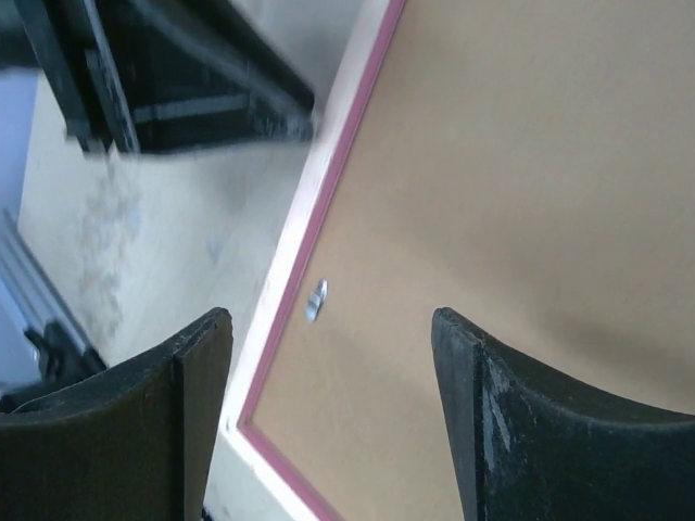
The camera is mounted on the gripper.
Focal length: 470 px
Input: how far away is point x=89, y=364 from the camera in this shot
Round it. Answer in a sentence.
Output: It's about 44 cm away.
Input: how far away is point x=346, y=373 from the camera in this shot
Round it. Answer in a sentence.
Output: It's about 25 cm away.
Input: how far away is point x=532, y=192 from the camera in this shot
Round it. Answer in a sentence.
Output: It's about 19 cm away.
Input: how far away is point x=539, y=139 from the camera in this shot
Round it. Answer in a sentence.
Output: It's about 19 cm away.
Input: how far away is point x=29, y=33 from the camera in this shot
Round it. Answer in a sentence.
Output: It's about 16 cm away.
